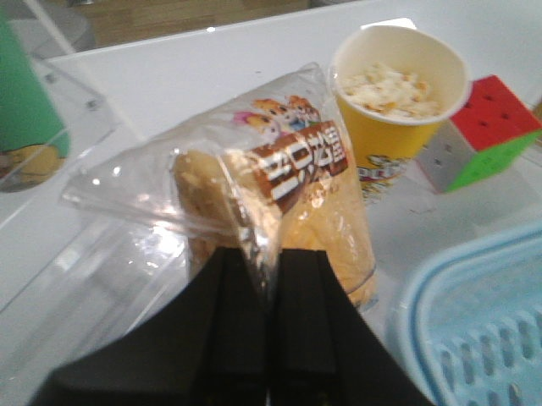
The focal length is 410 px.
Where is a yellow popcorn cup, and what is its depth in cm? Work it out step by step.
Position in the image: (386, 143)
Opposite edges: (334, 57), (427, 140)
Apparent size = sqrt((427 - 334)**2 + (140 - 57)**2) = 125 px
True size ~ 11.5 cm
Depth = focal length * true size / apparent size = 410 * 11.5 / 125 = 37.7 cm
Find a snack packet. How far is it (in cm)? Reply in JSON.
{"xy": [255, 175], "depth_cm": 11.3}
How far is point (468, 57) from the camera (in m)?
0.63
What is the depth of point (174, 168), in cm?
12.3
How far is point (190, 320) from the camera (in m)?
0.08
